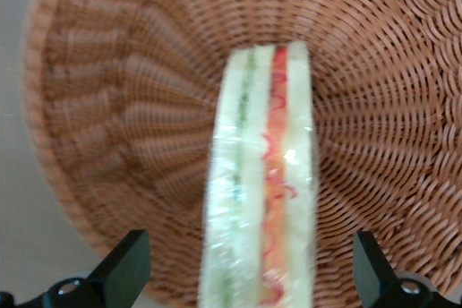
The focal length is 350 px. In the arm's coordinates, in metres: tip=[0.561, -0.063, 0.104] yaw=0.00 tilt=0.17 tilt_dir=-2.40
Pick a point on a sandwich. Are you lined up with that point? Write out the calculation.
Sandwich: at (260, 210)
Where the gripper would land: (254, 235)
Error right in the image: about 0.004 m
Error up in the image: about 0.014 m
Image right, in the arm's axes = (cos(yaw), sin(yaw)) = (cos(0.00), sin(0.00)) = (1.000, 0.000)
Image up, in the arm's axes = (-sin(yaw), cos(yaw)) = (0.000, 1.000)
Move = error right * image right + error up * image up = 0.004 * (1.000, 0.000) + 0.014 * (0.000, 1.000) = (0.004, 0.014) m
New position = tip + move = (0.561, -0.063) + (0.004, 0.014) = (0.565, -0.049) m
Length of the move = sqrt(0.004^2 + 0.014^2) = 0.015 m
Lined up (within 0.02 m)? 0.015 < 0.02, so yes
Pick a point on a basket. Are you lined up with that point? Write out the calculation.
Basket: at (421, 84)
Where the gripper would land: (254, 235)
Error right in the image: about 0.091 m
Error up in the image: about 0.058 m
Image right, in the arm's axes = (cos(yaw), sin(yaw)) = (cos(0.00), sin(0.00)) = (1.000, 0.000)
Image up, in the arm's axes = (-sin(yaw), cos(yaw)) = (0.000, 1.000)
Move = error right * image right + error up * image up = 0.091 * (1.000, 0.000) + 0.058 * (0.000, 1.000) = (0.091, 0.058) m
New position = tip + move = (0.561, -0.063) + (0.091, 0.058) = (0.652, -0.005) m
Length of the move = sqrt(0.091^2 + 0.058^2) = 0.108 m
Lined up (within 0.02 m)? 0.108 >= 0.02, so no
